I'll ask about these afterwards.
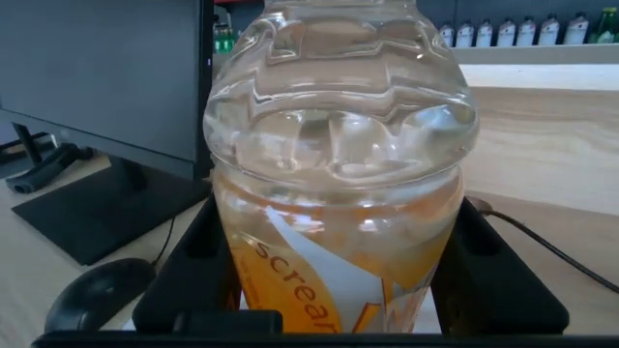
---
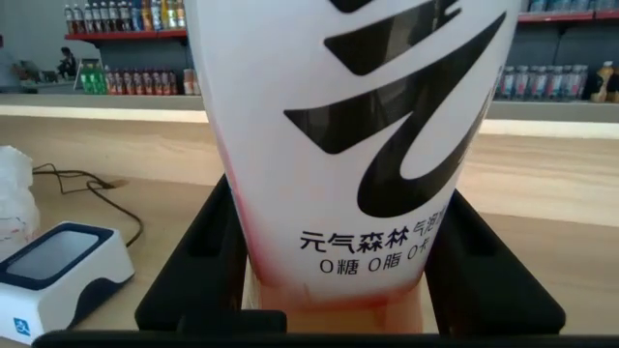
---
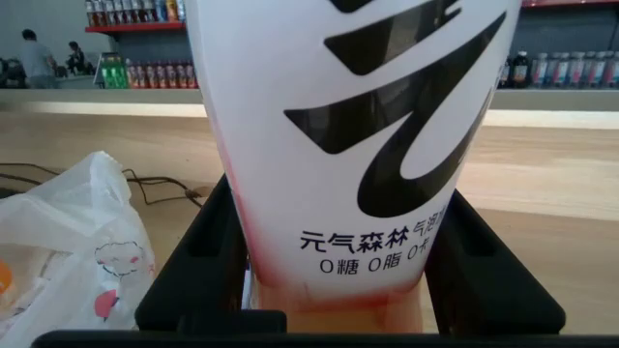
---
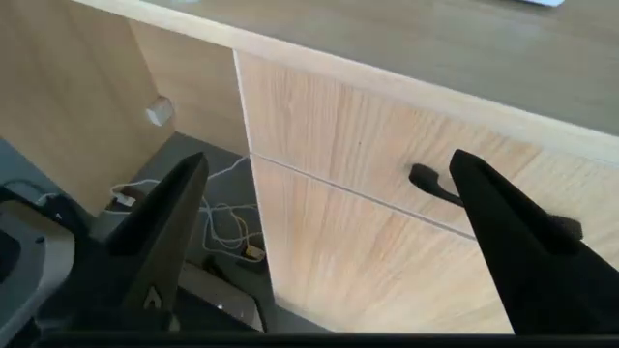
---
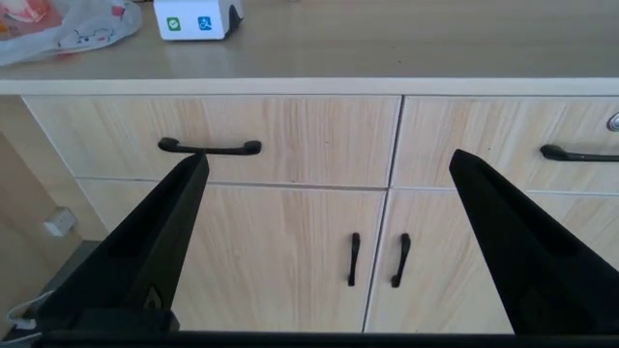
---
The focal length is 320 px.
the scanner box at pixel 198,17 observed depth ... 42 centimetres
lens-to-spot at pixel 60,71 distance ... 36 centimetres
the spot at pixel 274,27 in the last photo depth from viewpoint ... 48 centimetres
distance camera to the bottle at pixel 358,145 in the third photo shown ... 6 centimetres
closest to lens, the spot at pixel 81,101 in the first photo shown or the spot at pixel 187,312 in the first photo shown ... The spot at pixel 187,312 in the first photo shown
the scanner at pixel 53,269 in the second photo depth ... 31 centimetres
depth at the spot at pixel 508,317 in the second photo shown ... 6 centimetres
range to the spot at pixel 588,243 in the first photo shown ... 31 centimetres
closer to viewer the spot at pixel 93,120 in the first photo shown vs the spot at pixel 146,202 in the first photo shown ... The spot at pixel 93,120 in the first photo shown
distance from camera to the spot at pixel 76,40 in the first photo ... 33 centimetres
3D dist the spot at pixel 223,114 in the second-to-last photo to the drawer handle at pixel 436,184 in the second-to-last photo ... 92 centimetres
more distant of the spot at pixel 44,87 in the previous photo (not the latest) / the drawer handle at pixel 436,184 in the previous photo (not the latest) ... The spot at pixel 44,87 in the previous photo (not the latest)
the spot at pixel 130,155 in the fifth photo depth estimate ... 41 centimetres
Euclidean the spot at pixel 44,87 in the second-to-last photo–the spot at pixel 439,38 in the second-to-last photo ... 100 centimetres
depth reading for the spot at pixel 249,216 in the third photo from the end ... 7 centimetres
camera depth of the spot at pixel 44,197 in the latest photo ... 118 centimetres
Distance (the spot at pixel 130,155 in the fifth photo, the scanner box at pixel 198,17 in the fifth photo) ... 20 centimetres
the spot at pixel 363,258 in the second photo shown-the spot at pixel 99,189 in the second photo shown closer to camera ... The spot at pixel 363,258 in the second photo shown
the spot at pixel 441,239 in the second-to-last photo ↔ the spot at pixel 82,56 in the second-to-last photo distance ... 104 centimetres
